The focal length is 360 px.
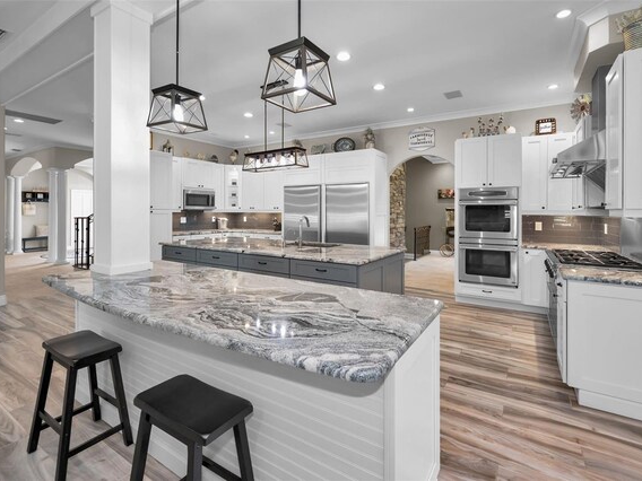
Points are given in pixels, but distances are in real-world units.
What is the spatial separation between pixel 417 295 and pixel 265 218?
400 cm

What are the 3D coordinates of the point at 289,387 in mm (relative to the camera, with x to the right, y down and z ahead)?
(-115, 553, 1337)

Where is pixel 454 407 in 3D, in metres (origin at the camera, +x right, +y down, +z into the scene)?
(0.89, 1.11, 2.34)

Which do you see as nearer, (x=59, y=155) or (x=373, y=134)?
(x=373, y=134)

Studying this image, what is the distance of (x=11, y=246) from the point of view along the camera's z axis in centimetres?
1103

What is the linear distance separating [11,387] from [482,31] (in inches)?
190

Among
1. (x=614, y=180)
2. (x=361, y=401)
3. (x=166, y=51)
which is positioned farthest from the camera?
(x=166, y=51)

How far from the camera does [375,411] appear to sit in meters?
1.16

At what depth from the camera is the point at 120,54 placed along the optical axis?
2.40m

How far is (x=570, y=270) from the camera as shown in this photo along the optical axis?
2.44 meters

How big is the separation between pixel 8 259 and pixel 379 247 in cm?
1066

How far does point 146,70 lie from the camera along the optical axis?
8.36ft

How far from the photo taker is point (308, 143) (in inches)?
282

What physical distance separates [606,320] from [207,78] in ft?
14.9

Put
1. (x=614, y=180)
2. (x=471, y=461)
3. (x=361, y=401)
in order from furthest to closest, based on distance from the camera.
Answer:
(x=614, y=180)
(x=471, y=461)
(x=361, y=401)

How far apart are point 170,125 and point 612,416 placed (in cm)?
328

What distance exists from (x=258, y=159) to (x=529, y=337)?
11.9 feet

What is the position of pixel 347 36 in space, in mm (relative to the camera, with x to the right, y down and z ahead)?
(250, -1894, 3291)

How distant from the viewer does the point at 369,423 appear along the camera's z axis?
1.17m

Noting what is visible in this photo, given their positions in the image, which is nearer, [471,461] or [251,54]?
[471,461]

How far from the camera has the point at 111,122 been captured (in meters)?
2.35

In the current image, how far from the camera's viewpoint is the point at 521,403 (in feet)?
7.77

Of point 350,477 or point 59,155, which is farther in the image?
point 59,155
